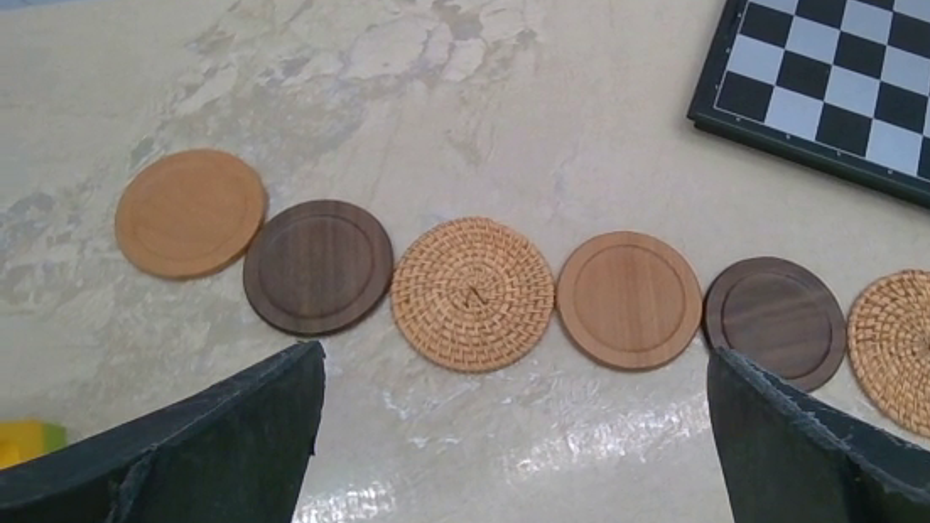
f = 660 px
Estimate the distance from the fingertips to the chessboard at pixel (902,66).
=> I'd put it at 0.450 m.
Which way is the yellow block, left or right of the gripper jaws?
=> For the yellow block, it's left.
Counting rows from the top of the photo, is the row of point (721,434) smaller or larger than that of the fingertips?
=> The row number is larger for point (721,434).
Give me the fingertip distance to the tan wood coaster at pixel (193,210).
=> About 0.342 m from the tan wood coaster at pixel (193,210).
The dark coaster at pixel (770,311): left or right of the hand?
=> The dark coaster at pixel (770,311)? right.
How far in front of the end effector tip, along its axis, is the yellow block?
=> Around 0.066 m to go.
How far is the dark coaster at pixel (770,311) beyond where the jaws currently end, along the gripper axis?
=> The dark coaster at pixel (770,311): 0.163 m.
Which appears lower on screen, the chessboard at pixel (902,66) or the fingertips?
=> In the photo, the fingertips appear lower than the chessboard at pixel (902,66).
